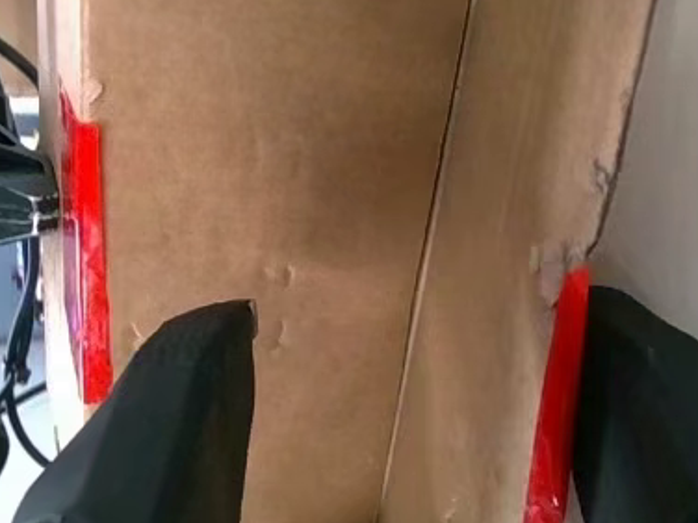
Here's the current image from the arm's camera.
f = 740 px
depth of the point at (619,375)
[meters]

0.080 meters

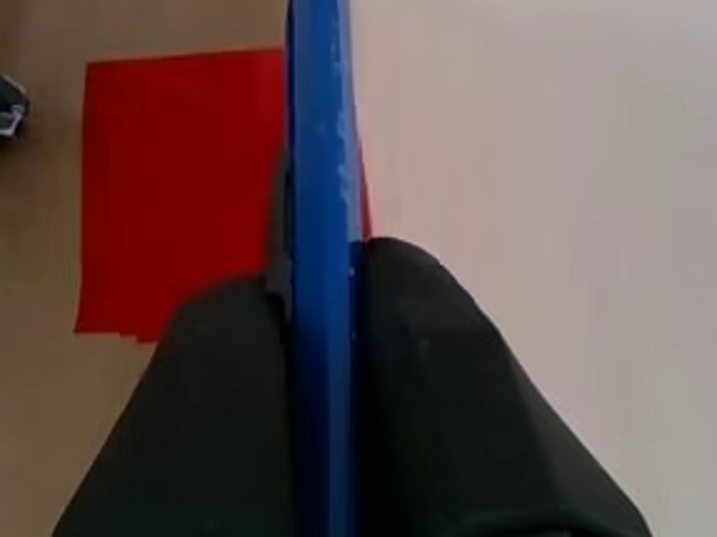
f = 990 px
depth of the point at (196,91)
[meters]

0.141 meters

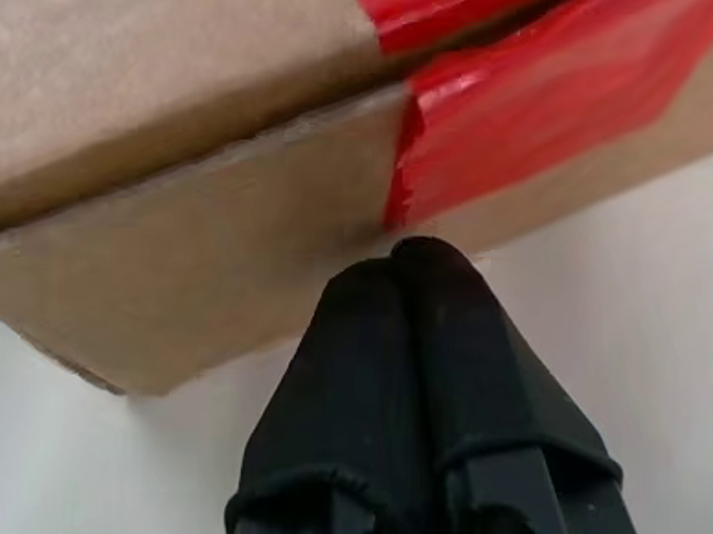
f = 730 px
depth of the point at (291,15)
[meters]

0.065 meters

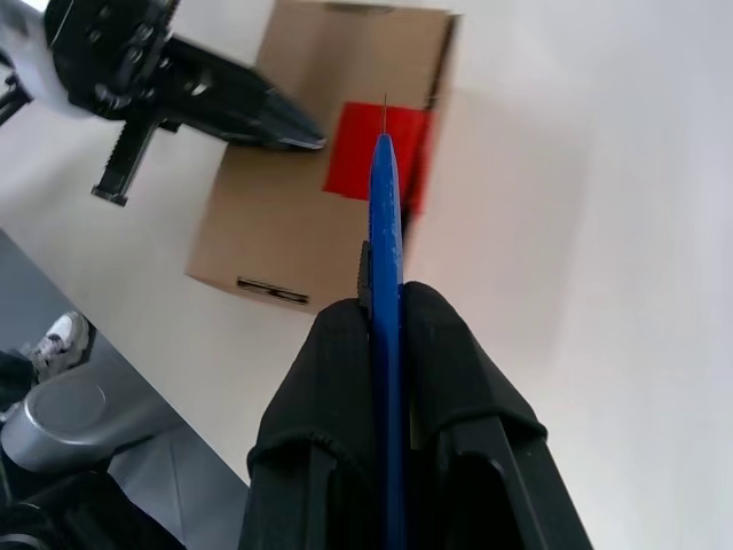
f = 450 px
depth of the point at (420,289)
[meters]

0.087 meters

